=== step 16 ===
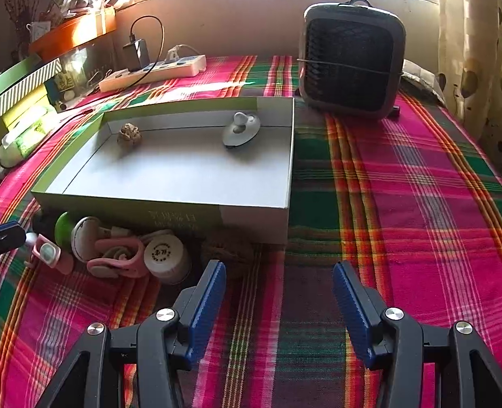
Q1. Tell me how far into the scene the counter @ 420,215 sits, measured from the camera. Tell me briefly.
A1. Maybe 0.159 m.

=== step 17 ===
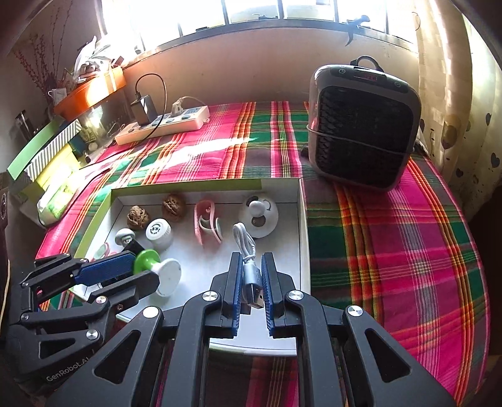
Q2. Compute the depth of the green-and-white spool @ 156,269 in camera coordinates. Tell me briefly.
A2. Estimated at 0.131 m.

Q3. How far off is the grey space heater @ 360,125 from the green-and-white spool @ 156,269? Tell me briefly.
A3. approx 0.213 m

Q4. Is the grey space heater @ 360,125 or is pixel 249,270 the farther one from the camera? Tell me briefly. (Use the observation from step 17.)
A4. The grey space heater @ 360,125, it's more distant.

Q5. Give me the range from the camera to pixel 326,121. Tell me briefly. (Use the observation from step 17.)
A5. Roughly 0.160 m.

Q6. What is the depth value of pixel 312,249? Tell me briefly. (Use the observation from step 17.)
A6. I'd say 0.165 m.

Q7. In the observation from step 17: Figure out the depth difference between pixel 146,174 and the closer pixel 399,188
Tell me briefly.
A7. Around 0.083 m, I think.

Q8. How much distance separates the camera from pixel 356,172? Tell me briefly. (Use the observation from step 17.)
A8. The depth is 0.180 m.

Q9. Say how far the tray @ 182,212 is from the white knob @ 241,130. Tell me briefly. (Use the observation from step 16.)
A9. Around 0.109 m, point to point.

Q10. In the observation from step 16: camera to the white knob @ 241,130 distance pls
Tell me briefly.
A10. I'd estimate 0.220 m.

